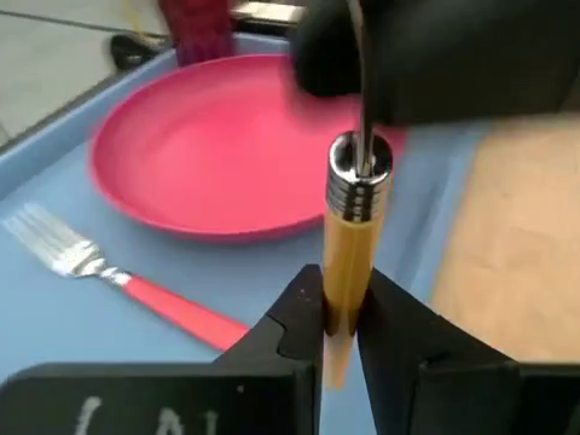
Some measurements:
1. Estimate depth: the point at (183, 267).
26.8 cm
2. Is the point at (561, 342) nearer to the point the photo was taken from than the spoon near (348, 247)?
no
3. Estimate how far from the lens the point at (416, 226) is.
27.8 cm
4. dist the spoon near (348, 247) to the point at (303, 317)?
1.6 cm
